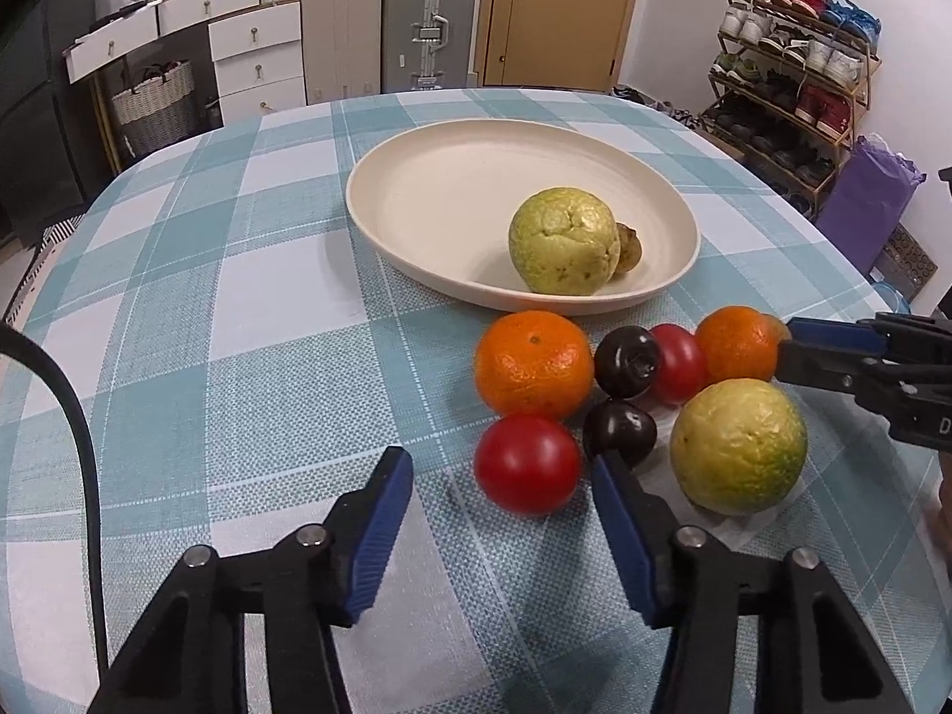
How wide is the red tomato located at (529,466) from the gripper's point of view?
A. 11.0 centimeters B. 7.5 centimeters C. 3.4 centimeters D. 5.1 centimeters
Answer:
C
